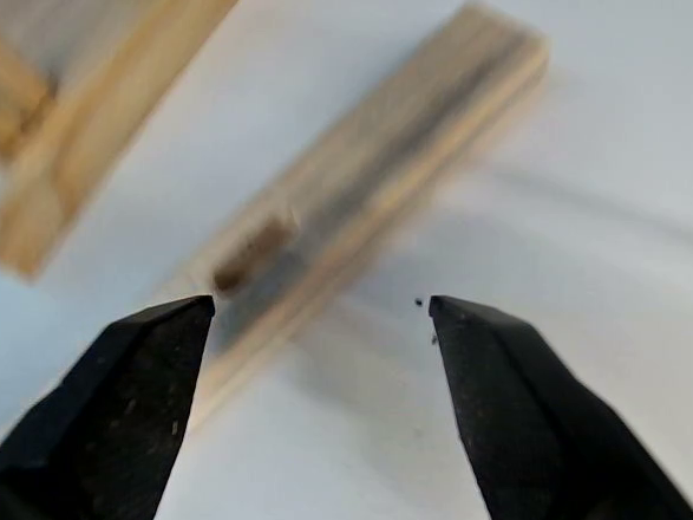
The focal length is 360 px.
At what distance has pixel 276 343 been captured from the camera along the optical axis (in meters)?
0.122

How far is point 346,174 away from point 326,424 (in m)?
0.085

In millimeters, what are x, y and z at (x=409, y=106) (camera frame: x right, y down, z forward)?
(23, -56, 138)

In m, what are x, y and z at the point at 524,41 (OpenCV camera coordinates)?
(0.065, -0.079, 0.139)

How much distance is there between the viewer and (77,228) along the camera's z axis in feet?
0.571

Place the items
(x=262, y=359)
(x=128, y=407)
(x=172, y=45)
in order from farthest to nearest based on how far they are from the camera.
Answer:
(x=172, y=45) → (x=262, y=359) → (x=128, y=407)

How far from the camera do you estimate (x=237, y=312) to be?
0.381 ft

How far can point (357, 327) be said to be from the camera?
120 mm

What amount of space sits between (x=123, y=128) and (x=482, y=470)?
212 millimetres

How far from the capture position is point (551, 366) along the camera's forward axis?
0.061 m

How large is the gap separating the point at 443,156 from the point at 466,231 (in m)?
0.028

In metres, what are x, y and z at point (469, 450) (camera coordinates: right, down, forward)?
(0.027, 0.042, 0.077)

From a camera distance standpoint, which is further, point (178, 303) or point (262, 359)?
point (262, 359)

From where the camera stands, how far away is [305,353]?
11.9 cm

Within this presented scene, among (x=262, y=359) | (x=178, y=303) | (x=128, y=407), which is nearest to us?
(x=128, y=407)

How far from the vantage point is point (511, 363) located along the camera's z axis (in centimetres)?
6.2

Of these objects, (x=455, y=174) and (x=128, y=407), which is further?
(x=455, y=174)

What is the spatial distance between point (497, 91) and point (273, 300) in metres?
0.107

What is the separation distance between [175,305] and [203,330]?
0.012 metres

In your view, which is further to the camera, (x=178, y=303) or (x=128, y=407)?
(x=178, y=303)

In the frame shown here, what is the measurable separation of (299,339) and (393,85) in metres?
0.103

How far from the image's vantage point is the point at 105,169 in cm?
18.3

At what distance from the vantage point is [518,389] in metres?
0.060
